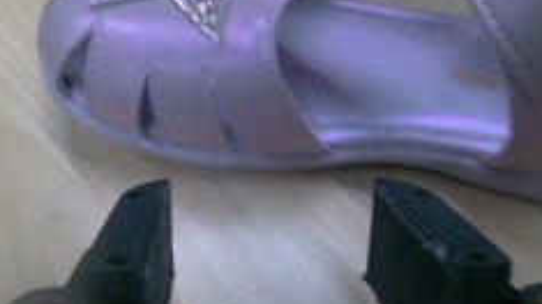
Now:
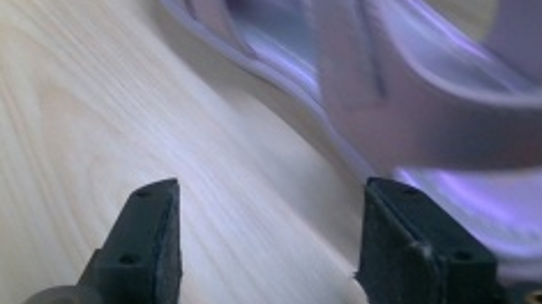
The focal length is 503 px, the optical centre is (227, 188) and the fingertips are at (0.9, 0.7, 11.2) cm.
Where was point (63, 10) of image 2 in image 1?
[26, 37]
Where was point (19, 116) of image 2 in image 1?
out of view
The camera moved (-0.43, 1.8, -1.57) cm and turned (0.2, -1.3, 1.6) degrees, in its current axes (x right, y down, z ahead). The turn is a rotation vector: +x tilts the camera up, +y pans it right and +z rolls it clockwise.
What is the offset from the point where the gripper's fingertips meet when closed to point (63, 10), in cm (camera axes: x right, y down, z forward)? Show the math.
Match in image 1: (26, 37)
Lens distortion: small
Without the rotation = (26, 37) rotated by (-0.2, 1.3, -1.6) degrees = (35, 46)
Shift in y = 46 - 10 = 36 px
Pixels from centre = 46 - 188 = -142 px
Depth = (focal length · move down - pixels from centre · move ahead) / shift = (503 · 1.8 - (-142) · (-1.57)) / 36 = (905.4 - 222.94) / 36 = 682.46 / 36 = 19.0 cm
Right of the camera = (x - centre x) · depth / focal length = (63 - 227) · 19.0 / 503 = -6.2 cm
Down from the camera = (y - centre y) · depth / focal length = (10 - 188) · 19.0 / 503 = -6.7 cm
From the fingertips = (right, down, depth) - fingertips = (-6.2, -6.7, 19.0) - (0.9, 0.7, 11.2) = (-7.1, -7.4, 7.8) cm
Between the fingers? no
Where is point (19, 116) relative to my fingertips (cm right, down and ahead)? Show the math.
Match in image 1: out of view, so can't triangulate
Depth ≈ 16.3 cm
Right of the camera = (x - centre x) · depth / focal length = (19 - 227) · 16.3 / 503 = -6.7 cm
Down from the camera = (y - centre y) · depth / focal length = (116 - 188) · 16.3 / 503 = -2.3 cm
From the fingertips = (right, down, depth) - fingertips = (-6.7, -2.3, 16.3) - (0.9, 0.7, 11.2) = (-7.6, -3.0, 5.1) cm
Between the fingers? no
